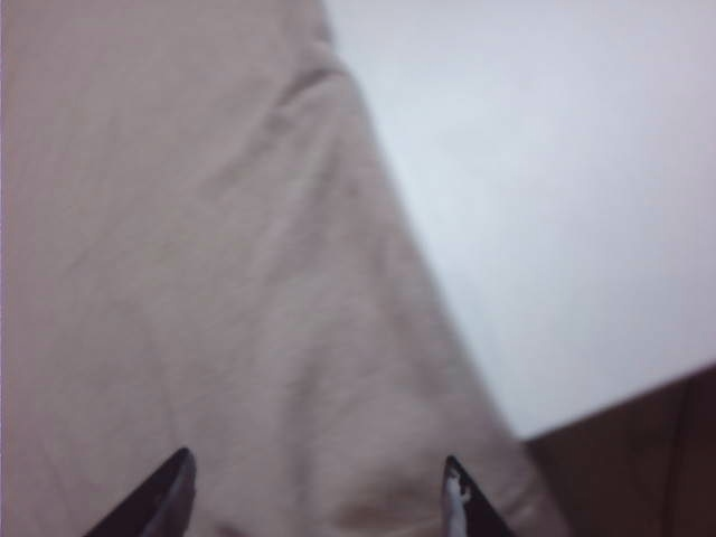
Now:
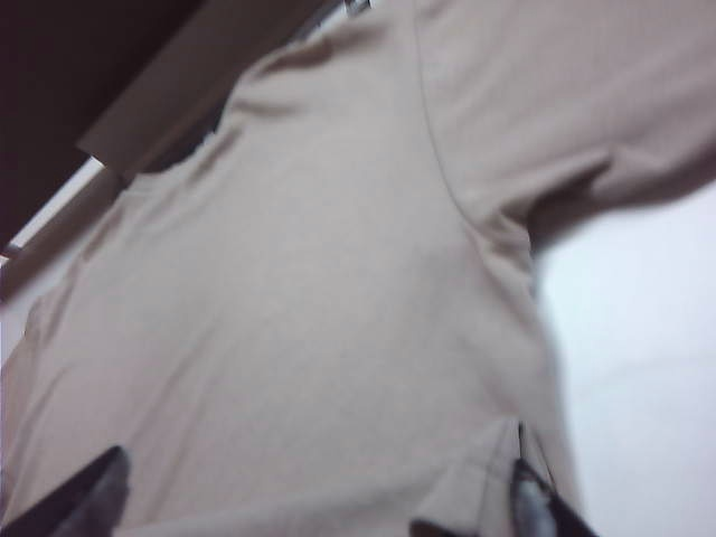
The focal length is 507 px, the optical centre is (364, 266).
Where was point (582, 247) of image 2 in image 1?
out of view
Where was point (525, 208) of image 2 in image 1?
out of view
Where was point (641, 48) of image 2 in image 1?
out of view
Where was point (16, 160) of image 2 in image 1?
out of view
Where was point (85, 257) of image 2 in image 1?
out of view
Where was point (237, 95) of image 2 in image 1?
out of view
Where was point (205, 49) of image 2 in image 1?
out of view
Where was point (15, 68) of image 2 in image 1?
out of view
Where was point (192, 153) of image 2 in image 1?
out of view
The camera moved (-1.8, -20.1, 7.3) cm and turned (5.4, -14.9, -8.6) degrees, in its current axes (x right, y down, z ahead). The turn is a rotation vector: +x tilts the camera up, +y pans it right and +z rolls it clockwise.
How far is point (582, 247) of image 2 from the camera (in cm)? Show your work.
In image 1: out of view, so can't triangulate
Depth ≈ 19.6 cm
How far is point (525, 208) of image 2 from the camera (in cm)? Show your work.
In image 1: out of view, so can't triangulate
Depth ≈ 21.7 cm
